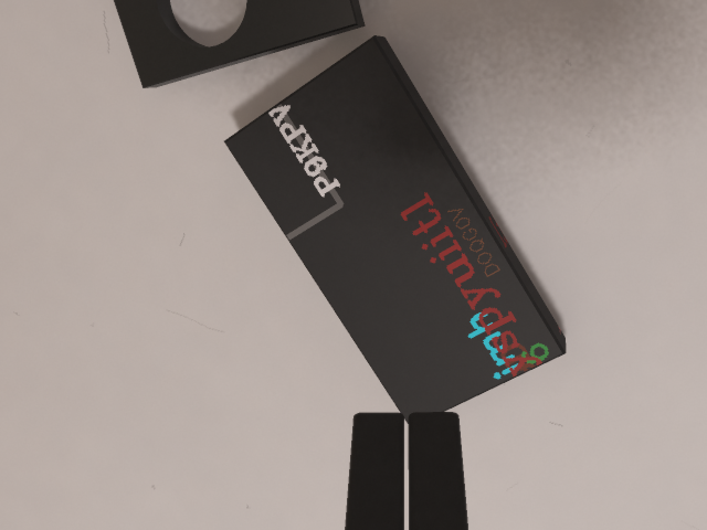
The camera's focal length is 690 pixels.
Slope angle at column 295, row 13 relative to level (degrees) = 0
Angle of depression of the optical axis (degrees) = 67
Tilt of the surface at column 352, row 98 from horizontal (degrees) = 0
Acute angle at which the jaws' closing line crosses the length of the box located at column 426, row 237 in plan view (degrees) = 58
